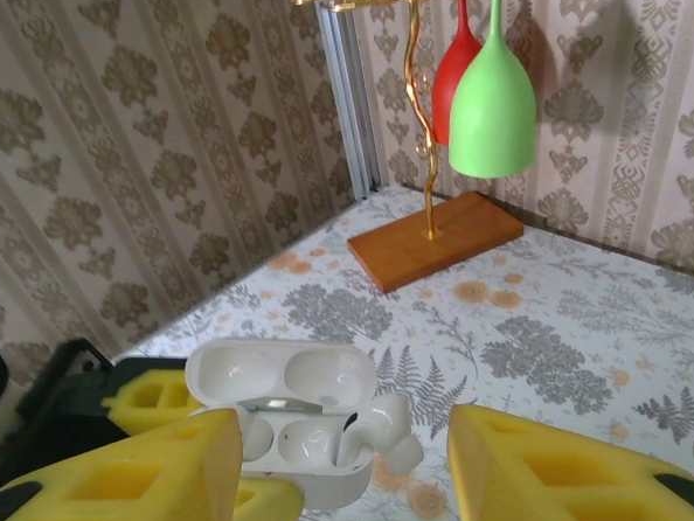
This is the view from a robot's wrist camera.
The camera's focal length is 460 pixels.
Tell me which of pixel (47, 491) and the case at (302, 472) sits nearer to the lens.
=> pixel (47, 491)
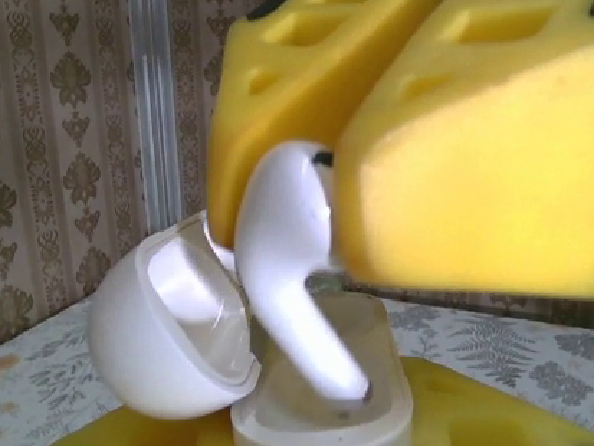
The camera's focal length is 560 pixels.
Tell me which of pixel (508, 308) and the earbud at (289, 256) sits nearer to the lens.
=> earbud at (289, 256)
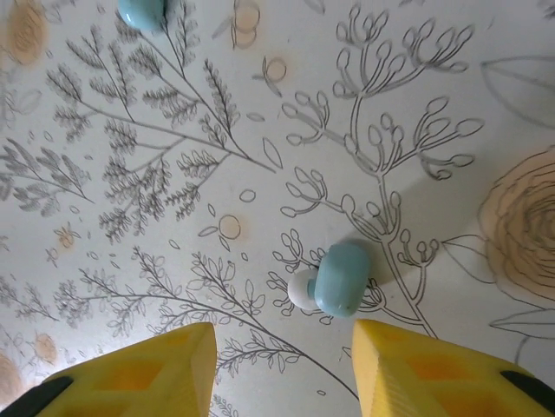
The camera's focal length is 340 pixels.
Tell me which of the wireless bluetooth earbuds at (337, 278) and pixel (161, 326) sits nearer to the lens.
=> wireless bluetooth earbuds at (337, 278)
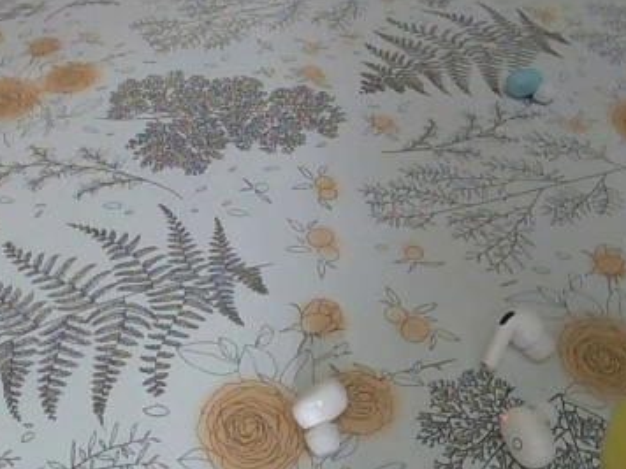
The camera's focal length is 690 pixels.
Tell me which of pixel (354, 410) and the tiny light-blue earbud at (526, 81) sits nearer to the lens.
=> pixel (354, 410)
